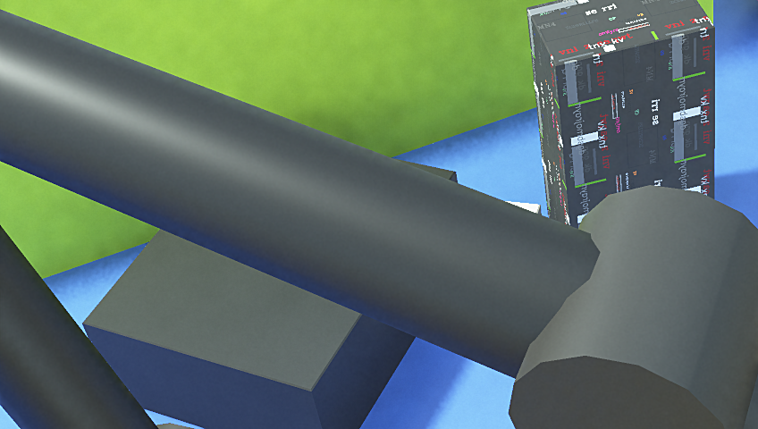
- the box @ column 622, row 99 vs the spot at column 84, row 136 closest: the spot at column 84, row 136
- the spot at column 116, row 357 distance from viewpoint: 84 centimetres
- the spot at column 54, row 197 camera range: 93 centimetres
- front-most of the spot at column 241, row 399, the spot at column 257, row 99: the spot at column 241, row 399
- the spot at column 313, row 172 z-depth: 42 centimetres
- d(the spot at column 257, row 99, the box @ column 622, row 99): 25 centimetres
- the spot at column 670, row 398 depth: 37 centimetres
